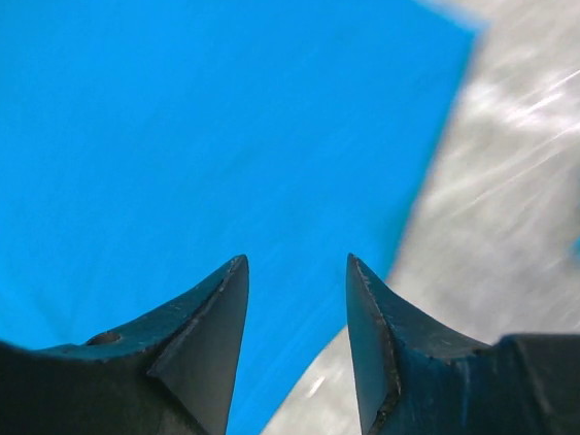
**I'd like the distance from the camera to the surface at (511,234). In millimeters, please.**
223 mm.

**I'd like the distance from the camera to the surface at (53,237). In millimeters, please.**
288 mm.

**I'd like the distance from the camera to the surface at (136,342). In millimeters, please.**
75 mm.

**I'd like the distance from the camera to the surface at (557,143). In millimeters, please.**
211 mm.

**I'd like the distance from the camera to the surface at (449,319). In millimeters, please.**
239 mm.

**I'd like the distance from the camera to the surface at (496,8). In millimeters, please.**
207 mm.

